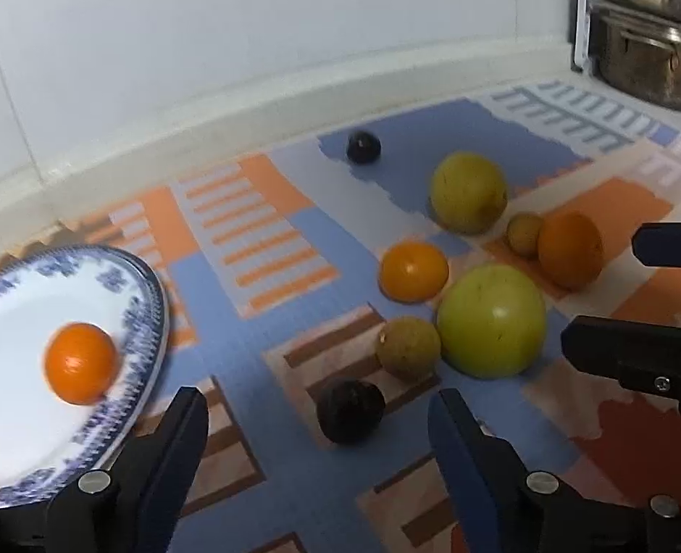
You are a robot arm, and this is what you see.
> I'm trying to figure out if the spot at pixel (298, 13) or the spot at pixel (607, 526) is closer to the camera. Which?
the spot at pixel (607, 526)
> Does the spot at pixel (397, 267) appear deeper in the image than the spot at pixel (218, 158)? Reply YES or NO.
NO
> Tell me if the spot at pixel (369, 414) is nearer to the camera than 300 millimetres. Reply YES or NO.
YES
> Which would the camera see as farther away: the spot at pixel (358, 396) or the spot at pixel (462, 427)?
the spot at pixel (358, 396)
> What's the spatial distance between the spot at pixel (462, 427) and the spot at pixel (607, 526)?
41 millimetres
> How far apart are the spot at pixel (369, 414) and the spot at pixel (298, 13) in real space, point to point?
365 millimetres
